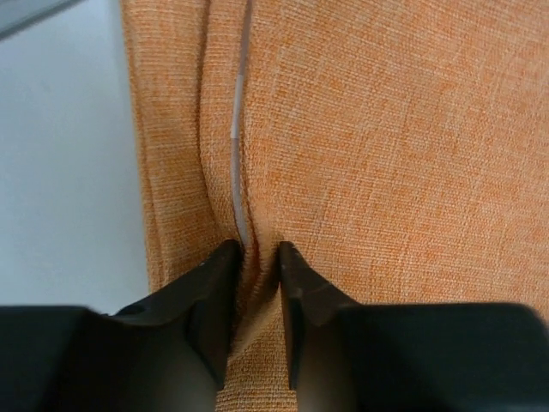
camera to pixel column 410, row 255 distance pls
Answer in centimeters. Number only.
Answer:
16.0
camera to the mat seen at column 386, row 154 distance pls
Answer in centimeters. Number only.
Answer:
15.3
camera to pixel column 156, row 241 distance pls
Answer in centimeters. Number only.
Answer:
13.3
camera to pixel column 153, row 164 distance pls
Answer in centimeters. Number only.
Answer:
12.9
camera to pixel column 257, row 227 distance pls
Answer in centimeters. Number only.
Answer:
13.5
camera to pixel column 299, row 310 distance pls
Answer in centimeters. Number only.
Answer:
7.5
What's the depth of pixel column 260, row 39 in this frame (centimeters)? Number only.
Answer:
13.3
